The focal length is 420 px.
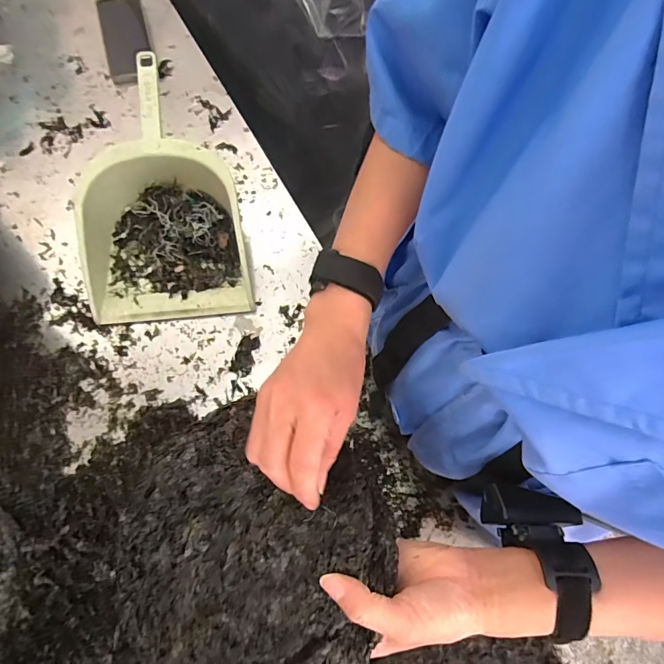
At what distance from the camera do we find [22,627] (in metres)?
0.446

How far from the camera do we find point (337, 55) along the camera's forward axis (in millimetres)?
801

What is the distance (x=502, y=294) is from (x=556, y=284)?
0.023 meters

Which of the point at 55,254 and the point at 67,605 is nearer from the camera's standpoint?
the point at 67,605

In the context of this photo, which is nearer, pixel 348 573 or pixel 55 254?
pixel 348 573

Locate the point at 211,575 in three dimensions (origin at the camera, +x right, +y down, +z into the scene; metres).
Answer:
(-0.085, 0.172, 0.287)

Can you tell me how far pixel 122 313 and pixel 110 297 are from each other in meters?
0.031

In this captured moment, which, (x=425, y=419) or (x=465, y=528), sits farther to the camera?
(x=465, y=528)

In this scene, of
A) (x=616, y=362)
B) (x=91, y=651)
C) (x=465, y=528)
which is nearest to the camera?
(x=616, y=362)

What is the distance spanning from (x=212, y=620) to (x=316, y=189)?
3.527ft

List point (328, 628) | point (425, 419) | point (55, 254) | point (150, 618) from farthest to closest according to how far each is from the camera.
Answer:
1. point (55, 254)
2. point (425, 419)
3. point (150, 618)
4. point (328, 628)

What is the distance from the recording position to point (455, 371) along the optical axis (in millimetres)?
334

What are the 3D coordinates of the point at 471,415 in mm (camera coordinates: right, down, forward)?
(111, 67, 332)

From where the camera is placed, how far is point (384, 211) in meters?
0.322

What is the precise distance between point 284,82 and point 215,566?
2.912 feet

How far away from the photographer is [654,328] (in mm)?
141

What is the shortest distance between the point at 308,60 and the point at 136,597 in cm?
85.2

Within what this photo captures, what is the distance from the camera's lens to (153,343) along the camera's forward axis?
603 millimetres

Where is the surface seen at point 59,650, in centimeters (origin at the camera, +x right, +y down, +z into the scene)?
(-29.4, 34.5, 43.4)

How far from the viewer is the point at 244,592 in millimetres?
274

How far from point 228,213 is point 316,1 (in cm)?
41.5

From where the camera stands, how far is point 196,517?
0.315 m

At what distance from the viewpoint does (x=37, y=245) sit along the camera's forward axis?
2.078ft
